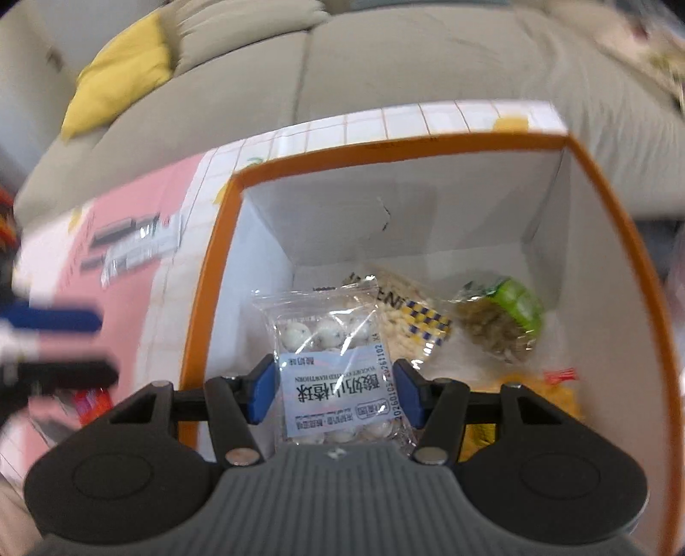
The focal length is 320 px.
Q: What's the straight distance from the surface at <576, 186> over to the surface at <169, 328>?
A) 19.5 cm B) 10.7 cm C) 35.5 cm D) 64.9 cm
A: C)
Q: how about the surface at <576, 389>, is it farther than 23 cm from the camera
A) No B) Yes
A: A)
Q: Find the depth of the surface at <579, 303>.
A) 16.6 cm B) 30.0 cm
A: A)
